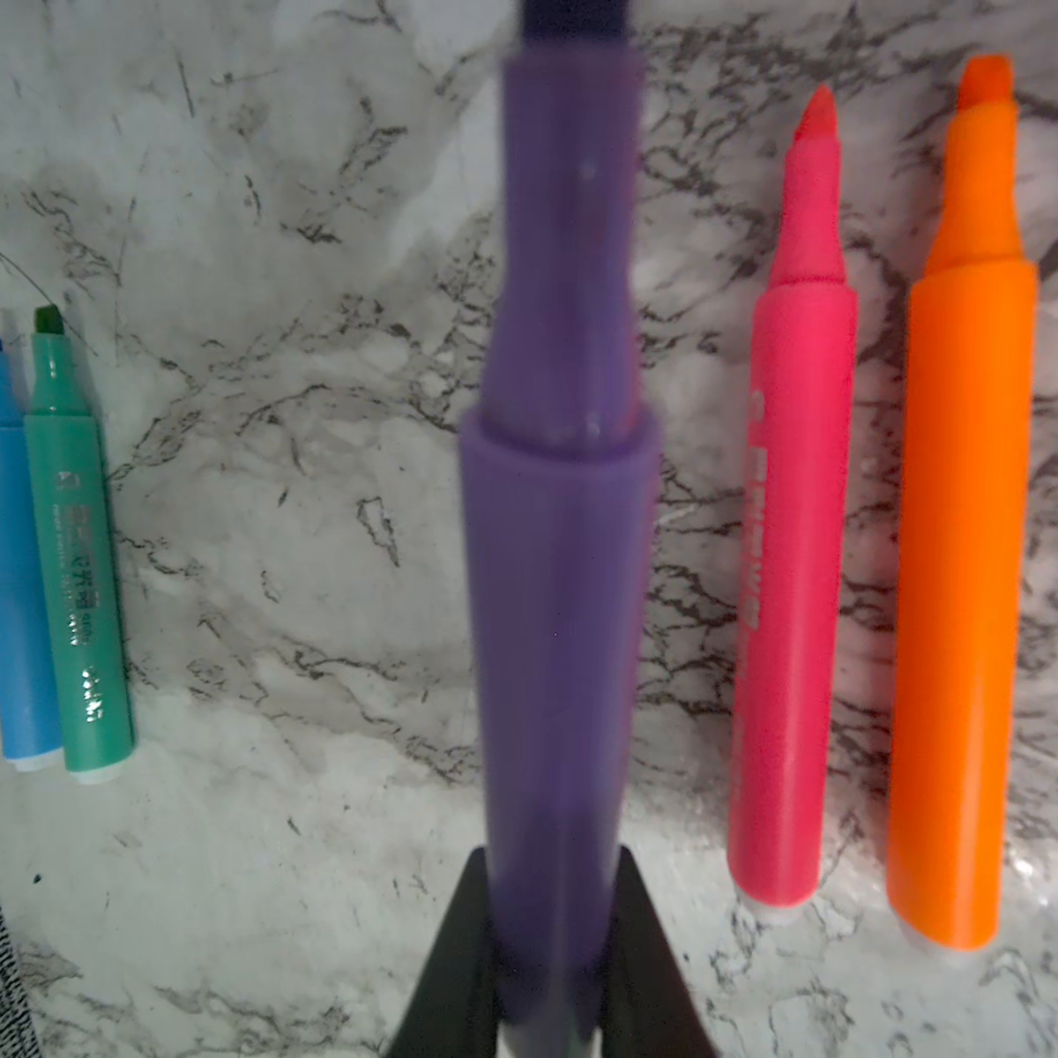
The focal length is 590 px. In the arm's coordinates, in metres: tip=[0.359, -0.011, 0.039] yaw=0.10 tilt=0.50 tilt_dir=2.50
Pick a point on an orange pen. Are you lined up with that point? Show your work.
Orange pen: pixel (976, 292)
Where the gripper would land: (541, 874)
Gap right in the picture ≈ 0.057 m
Gap up in the picture ≈ 0.083 m
Picture right, in the arm's axes = (cos(yaw), sin(yaw)) = (cos(0.10), sin(0.10)) = (0.995, 0.100)
Picture up, in the arm's axes = (-sin(yaw), cos(yaw)) = (-0.100, 0.995)
Move = gap right × picture right + gap up × picture up = 0.057 × (0.995, 0.100) + 0.083 × (-0.100, 0.995) = (0.048, 0.088) m
Goal = tip + move = (0.359, -0.011) + (0.048, 0.088) = (0.407, 0.077) m
Distance to move = √(0.048² + 0.088²) = 0.100 m
Lined up (within 0.02 m)? 0.100 ≥ 0.02, so no
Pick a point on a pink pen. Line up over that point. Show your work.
Pink pen: pixel (806, 310)
Where the gripper would land: (541, 874)
Gap right in the picture ≈ 0.035 m
Gap up in the picture ≈ 0.082 m
Picture right, in the arm's axes = (cos(yaw), sin(yaw)) = (cos(0.10), sin(0.10)) = (0.995, 0.100)
Picture up, in the arm's axes = (-sin(yaw), cos(yaw)) = (-0.100, 0.995)
Move = gap right × picture right + gap up × picture up = 0.035 × (0.995, 0.100) + 0.082 × (-0.100, 0.995) = (0.027, 0.085) m
Goal = tip + move = (0.359, -0.011) + (0.027, 0.085) = (0.386, 0.074) m
Distance to move = √(0.027² + 0.085²) = 0.089 m
Lined up to begin with (within 0.02 m)? 0.089 ≥ 0.02, so no
